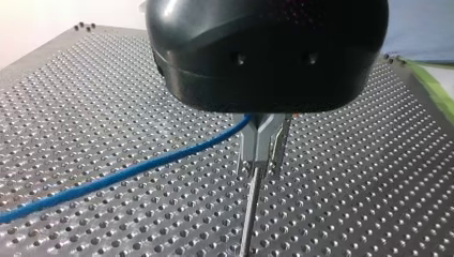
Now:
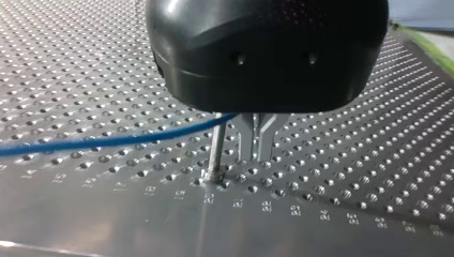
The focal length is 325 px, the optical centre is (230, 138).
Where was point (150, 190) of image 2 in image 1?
out of view
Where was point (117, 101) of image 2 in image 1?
[161, 185]
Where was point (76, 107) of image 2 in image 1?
[130, 195]
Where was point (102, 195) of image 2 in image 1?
out of view
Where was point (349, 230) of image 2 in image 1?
out of view
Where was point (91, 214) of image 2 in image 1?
out of view
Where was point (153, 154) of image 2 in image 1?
[195, 241]
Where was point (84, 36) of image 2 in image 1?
[125, 112]
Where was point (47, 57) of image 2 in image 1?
[99, 140]
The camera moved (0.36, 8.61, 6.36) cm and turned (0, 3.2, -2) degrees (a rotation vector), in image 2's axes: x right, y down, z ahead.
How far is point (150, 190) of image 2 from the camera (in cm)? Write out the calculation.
Same point in image 1: out of view, so can't triangulate
Depth ≈ 21.9 cm
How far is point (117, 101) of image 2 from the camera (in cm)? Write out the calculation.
Same point in image 1: (161, 185)
Lens distortion: small
Without the rotation = (161, 185) rotated by (0, -3.2, 2) degrees = (140, 183)
Parallax in y = 183 - 101 = 82 px
Pixels from centre = 183 - 138 = 45 px
Depth = (focal length × move down - pixels from centre × move ahead) / parallax = (325 × 8.61 - 45 × 6.36) / 82 = (2798.25 - 286.2) / 82 = 2512.05 / 82 = 30.6 cm
